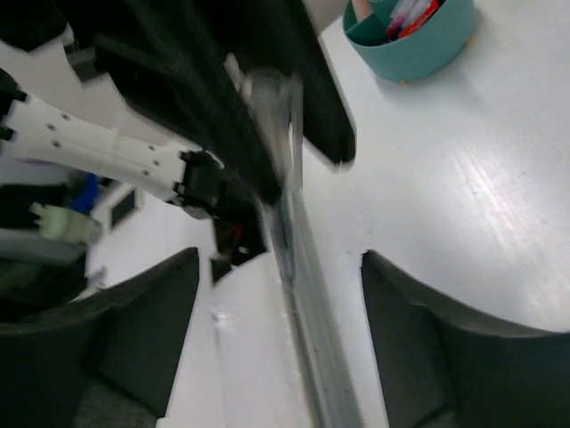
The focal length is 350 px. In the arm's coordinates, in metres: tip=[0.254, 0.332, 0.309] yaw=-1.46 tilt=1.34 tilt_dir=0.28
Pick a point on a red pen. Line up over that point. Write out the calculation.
Red pen: pixel (412, 27)
Going straight down, the gripper lands at: (452, 320)
Offset right in the image ~ 0.037 m (as if seen from straight overhead; perspective puts the point's pixel left of the landing spot)
Offset up in the image ~ 0.298 m
Image right, in the arm's axes = (cos(yaw), sin(yaw)) = (cos(-1.46), sin(-1.46)) = (0.111, -0.994)
Image up, in the arm's axes = (-sin(yaw), cos(yaw)) = (0.994, 0.111)
Move = offset right * image right + offset up * image up = 0.037 * (0.111, -0.994) + 0.298 * (0.994, 0.111) = (0.300, -0.004) m
Target = tip + move = (0.254, 0.332) + (0.300, -0.004) = (0.554, 0.328) m
Distance to move = sqrt(0.300**2 + (-0.004)**2) = 0.300 m
Already lined up (within 0.02 m)? 0.300 >= 0.02, so no
